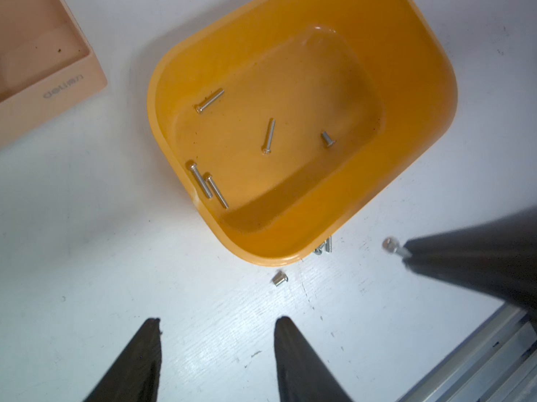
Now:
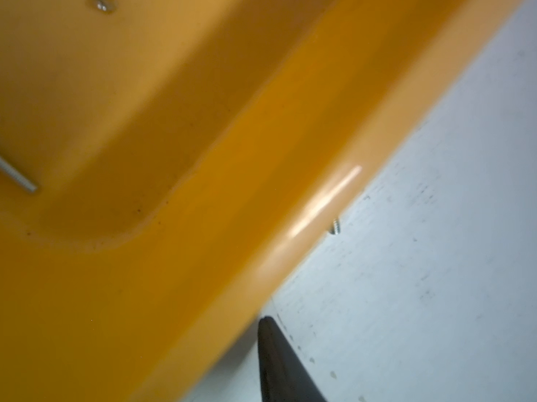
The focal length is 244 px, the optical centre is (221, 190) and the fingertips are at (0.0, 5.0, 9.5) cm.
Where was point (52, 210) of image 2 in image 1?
[230, 216]
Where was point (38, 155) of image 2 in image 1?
[230, 195]
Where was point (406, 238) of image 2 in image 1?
[356, 263]
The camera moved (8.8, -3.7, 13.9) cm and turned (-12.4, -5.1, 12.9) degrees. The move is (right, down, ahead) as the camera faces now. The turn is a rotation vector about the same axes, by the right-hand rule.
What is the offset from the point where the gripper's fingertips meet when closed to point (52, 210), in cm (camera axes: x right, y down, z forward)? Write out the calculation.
Match in image 1: (230, 216)
Lens distortion: small
Without the rotation = (230, 216) rotated by (12.4, 5.1, -12.9) degrees = (251, 158)
Disparity in x = 251 - 52 = 199 px
Pixels from centre = 251 - 221 = 30 px
Depth = (focal length · move right - pixels from centre · move ahead) / disparity = (244 · 8.8 - 30 · 13.9) / 199 = (2147.2 - 417) / 199 = 1730.2 / 199 = 8.7 cm
Right of the camera = (x - centre x) · depth / focal length = (52 - 221) · 8.7 / 244 = -6.0 cm
Down from the camera = (y - centre y) · depth / focal length = (210 - 190) · 8.7 / 244 = 0.7 cm
From the fingertips = (right, down, depth) - fingertips = (-6.0, 0.7, 8.7) - (0.0, 5.0, 9.5) = (-6.0, -4.3, -0.8) cm
Would closing now pinch that exact spot? no
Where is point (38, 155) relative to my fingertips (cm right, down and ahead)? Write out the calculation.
Match in image 1: (230, 195)
Lens distortion: small
Without the rotation = (230, 195) rotated by (12.4, 5.1, -12.9) degrees = (247, 137)
Disparity in x = 247 - 38 = 209 px
Pixels from centre = 247 - 221 = 26 px
Depth = (focal length · move right - pixels from centre · move ahead) / disparity = (244 · 8.8 - 26 · 13.9) / 209 = (2147.2 - 361.4) / 209 = 1785.8 / 209 = 8.5 cm
Right of the camera = (x - centre x) · depth / focal length = (38 - 221) · 8.5 / 244 = -6.4 cm
Down from the camera = (y - centre y) · depth / focal length = (155 - 190) · 8.5 / 244 = -1.2 cm
From the fingertips = (right, down, depth) - fingertips = (-6.4, -1.2, 8.5) - (0.0, 5.0, 9.5) = (-6.4, -6.2, -1.0) cm
Would closing now pinch that exact spot? no
